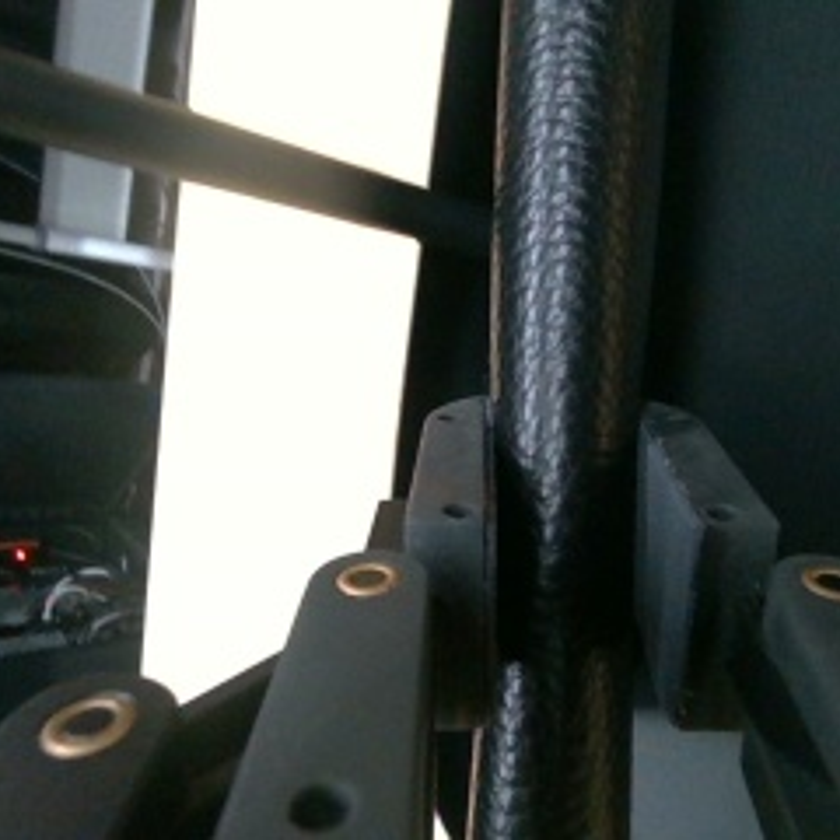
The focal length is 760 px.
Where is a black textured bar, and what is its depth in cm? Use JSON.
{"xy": [582, 43], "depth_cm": 9.7}
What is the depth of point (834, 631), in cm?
6.4
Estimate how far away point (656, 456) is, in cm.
9.2
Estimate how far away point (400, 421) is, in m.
0.187
